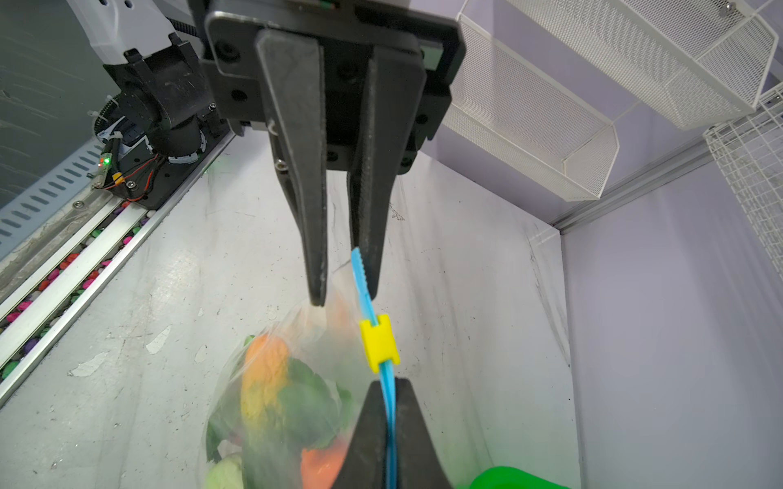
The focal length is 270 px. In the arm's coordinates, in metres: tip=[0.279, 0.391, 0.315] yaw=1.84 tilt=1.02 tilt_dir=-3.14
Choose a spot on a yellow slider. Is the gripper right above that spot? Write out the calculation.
Yellow slider: at (378, 342)
Where the gripper would land: (287, 394)
Gap right in the image ≈ -0.009 m (measured in the arm's xy plane; from this camera angle, the point appears right of the landing spot)
Gap up in the image ≈ 0.013 m
Image right, in the arm's axes = (cos(yaw), sin(yaw)) = (cos(1.84), sin(1.84)) = (-0.266, 0.964)
Image up, in the arm's axes = (-sin(yaw), cos(yaw)) = (-0.964, -0.266)
Move = gap right · image right + gap up · image up = -0.009 · (-0.266, 0.964) + 0.013 · (-0.964, -0.266) = (-0.010, -0.012) m
Goal = tip + move = (0.279, 0.391) + (-0.010, -0.012) = (0.269, 0.379) m
Length of the move = √((-0.010)² + (-0.012)²) = 0.016 m
Lined up (within 0.02 m)? 0.016 < 0.02, so yes
